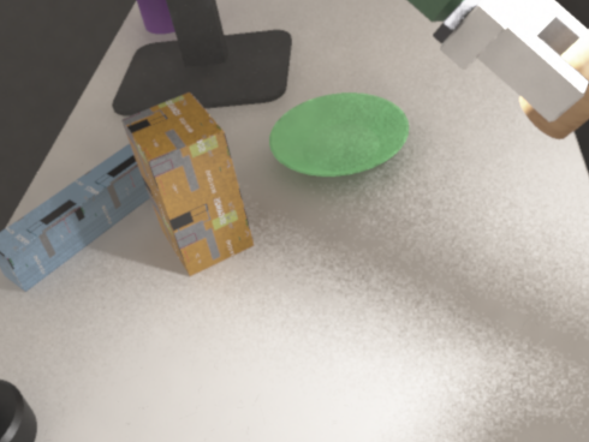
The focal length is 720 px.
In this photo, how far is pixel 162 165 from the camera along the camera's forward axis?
23.01 inches

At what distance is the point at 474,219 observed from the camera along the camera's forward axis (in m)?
0.665

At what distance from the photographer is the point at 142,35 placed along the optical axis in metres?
1.046

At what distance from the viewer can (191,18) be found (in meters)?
0.888

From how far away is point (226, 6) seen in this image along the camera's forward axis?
1076 millimetres

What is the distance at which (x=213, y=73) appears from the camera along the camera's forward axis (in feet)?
2.995

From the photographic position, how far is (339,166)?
0.746 meters

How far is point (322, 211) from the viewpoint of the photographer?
0.705m

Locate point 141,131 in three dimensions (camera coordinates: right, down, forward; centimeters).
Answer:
(-12.9, -7.6, 61.2)

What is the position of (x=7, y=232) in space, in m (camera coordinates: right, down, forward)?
(-0.266, 0.010, 0.681)

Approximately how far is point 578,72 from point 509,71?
32 mm

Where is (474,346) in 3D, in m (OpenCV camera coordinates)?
(0.139, 0.097, 0.564)

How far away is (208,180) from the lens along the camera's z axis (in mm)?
615

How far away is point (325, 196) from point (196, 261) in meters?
0.147
